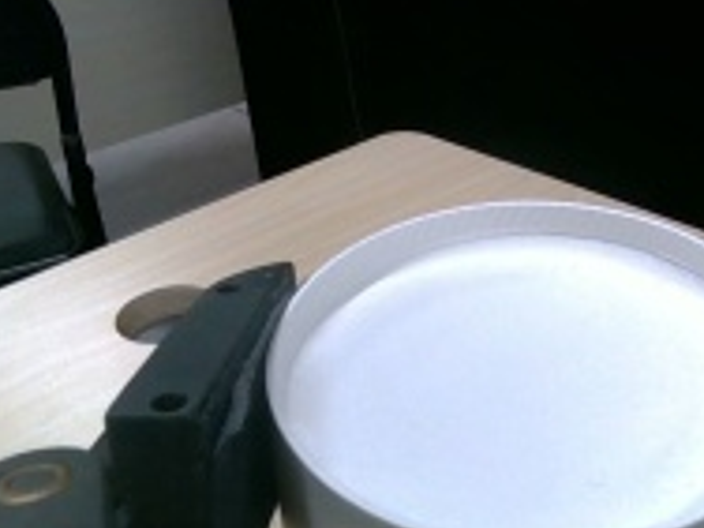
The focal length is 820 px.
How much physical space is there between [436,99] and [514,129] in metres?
0.170

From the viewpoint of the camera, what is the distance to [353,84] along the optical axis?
1.552 meters

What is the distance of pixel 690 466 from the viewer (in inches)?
2.90

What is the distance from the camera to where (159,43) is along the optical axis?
1.616 meters

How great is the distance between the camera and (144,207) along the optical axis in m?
1.584

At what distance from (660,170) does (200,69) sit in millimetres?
977

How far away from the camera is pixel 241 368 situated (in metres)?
0.085

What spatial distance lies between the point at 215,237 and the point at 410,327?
0.391 m

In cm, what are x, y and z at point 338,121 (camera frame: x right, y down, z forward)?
(-2.0, -27.2, 157.2)

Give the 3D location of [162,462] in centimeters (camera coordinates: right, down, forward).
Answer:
(-1.6, 1.7, 7.2)

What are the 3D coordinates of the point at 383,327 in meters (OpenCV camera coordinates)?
(0.004, 0.007, 0.094)

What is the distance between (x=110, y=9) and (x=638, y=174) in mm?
987

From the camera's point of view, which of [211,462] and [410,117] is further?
[410,117]

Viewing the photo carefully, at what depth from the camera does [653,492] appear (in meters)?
0.072

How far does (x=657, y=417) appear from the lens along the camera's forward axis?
0.079 m

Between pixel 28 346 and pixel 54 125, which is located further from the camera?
pixel 54 125

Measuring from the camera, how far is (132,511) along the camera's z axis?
74mm

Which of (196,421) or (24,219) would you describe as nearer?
(196,421)

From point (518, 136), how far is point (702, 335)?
1.257 m

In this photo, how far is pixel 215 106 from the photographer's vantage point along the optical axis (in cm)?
175.3

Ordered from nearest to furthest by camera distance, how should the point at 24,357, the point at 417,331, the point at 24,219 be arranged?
the point at 417,331, the point at 24,357, the point at 24,219

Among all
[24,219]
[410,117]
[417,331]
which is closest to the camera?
[417,331]

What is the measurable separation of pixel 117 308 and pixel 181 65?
1.331 metres
